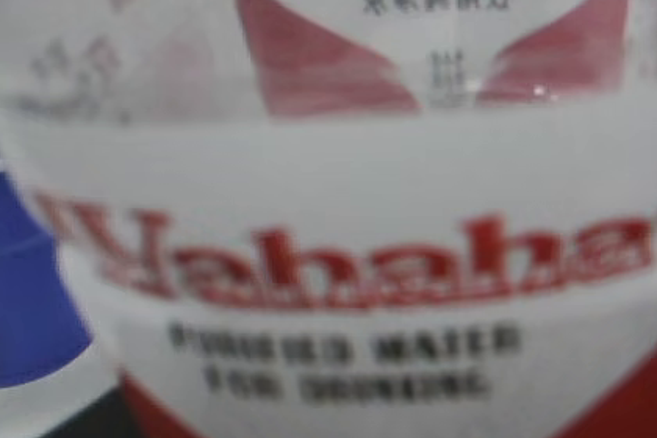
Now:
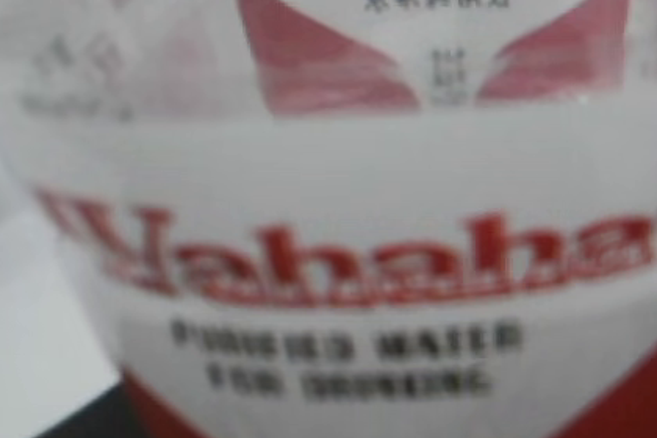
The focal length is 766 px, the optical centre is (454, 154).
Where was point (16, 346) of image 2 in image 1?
out of view
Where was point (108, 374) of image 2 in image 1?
out of view
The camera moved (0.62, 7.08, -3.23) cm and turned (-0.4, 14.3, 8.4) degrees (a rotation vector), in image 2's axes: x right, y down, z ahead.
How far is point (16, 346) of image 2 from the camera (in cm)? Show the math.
Match in image 1: out of view, so can't triangulate
Depth by eye ~ 32.3 cm
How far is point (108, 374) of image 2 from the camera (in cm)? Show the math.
Match in image 1: out of view, so can't triangulate
Depth by eye ~ 31.1 cm
